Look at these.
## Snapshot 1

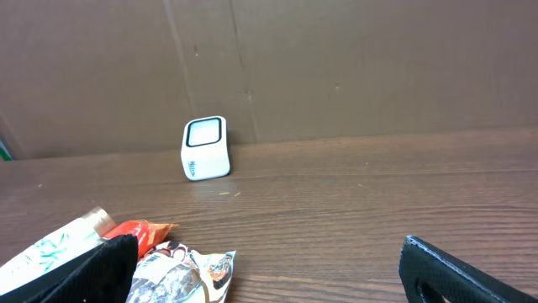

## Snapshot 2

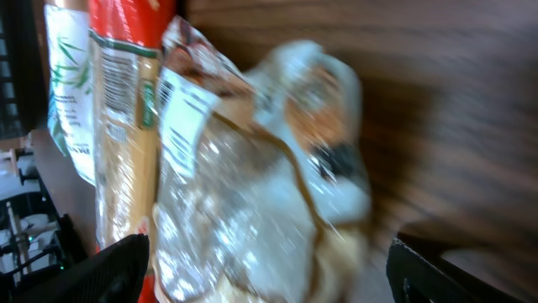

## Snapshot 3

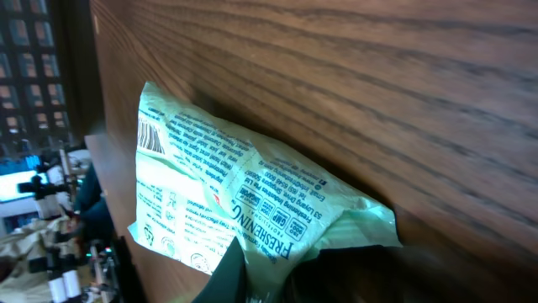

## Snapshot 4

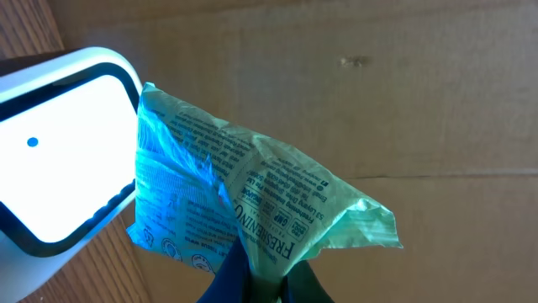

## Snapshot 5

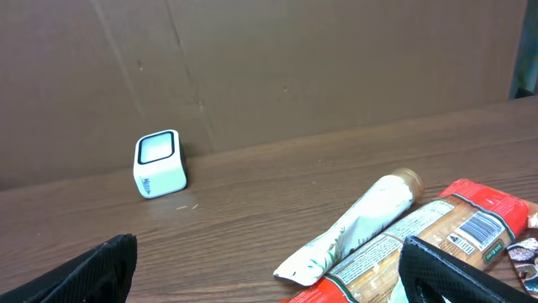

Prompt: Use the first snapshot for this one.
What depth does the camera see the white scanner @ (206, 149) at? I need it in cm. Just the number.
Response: 52.2

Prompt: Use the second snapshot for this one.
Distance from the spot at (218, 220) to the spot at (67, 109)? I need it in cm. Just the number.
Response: 19.5

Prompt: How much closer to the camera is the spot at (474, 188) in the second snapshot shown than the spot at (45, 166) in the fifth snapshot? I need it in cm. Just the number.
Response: 62.3

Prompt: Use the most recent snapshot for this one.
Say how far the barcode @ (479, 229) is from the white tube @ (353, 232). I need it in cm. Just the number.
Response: 12.2

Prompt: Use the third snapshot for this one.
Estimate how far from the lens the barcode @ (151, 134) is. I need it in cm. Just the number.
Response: 11.8

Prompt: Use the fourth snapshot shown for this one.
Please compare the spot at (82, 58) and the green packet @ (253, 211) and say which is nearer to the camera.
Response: green packet @ (253, 211)

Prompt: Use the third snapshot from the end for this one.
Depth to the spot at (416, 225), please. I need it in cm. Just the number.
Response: 6.7

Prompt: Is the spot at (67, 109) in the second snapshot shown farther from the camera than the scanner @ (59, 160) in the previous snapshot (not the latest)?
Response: Yes

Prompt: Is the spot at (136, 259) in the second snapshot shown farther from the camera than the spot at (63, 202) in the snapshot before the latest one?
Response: No

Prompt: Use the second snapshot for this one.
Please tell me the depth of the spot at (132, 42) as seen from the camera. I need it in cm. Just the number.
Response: 16.2

